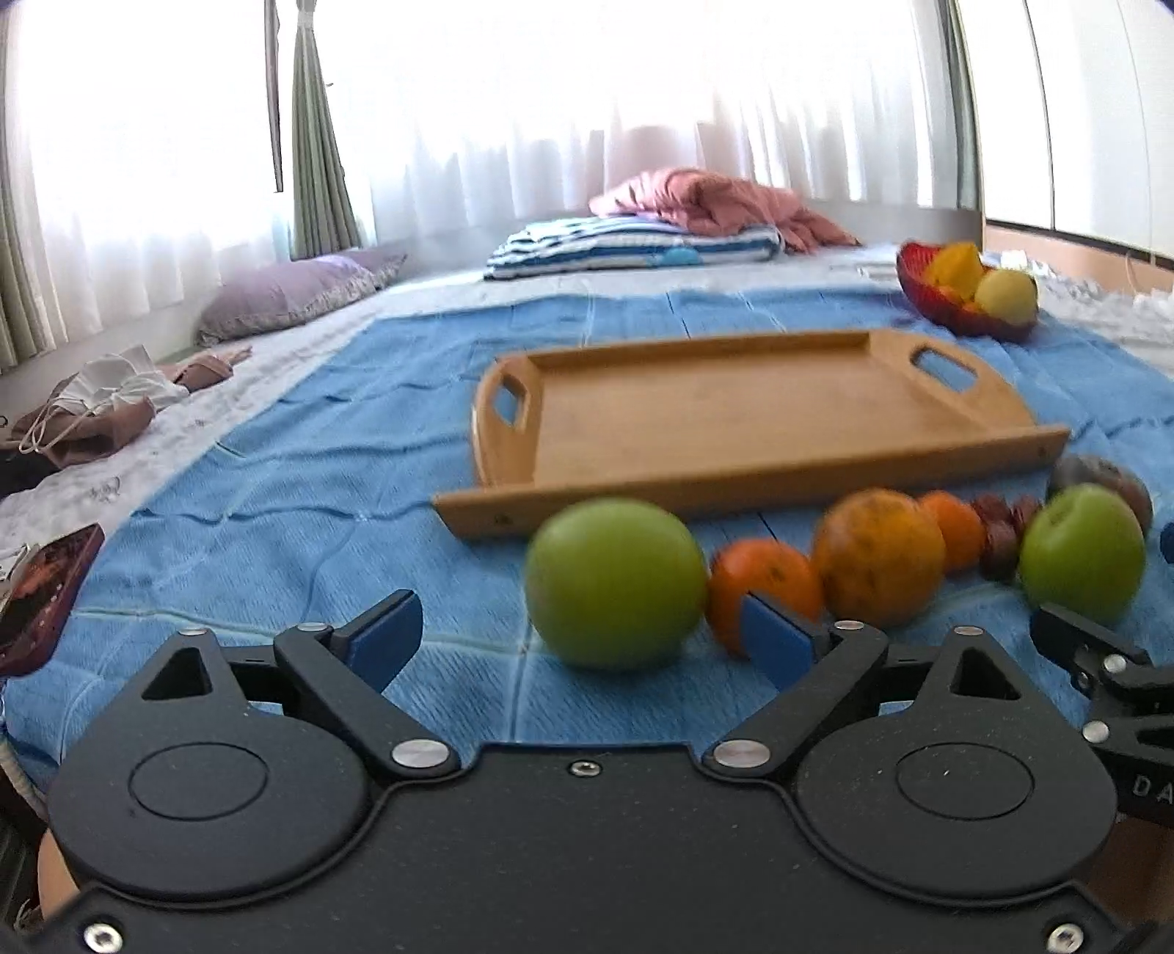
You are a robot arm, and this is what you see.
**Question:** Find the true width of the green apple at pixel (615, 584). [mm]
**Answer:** 59

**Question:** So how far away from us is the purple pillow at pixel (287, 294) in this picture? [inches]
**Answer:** 45.3

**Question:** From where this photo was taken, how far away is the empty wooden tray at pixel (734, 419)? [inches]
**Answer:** 13.8

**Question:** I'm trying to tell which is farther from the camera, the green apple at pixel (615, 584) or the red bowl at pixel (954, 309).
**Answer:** red bowl

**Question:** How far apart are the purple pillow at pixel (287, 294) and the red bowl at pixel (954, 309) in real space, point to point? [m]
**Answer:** 1.339

